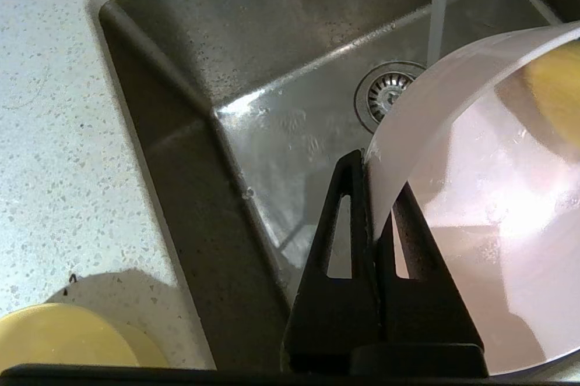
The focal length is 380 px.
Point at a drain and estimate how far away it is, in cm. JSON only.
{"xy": [384, 84], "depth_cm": 52.1}
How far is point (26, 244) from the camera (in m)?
0.255
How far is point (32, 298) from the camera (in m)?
0.241
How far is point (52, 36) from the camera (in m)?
0.316
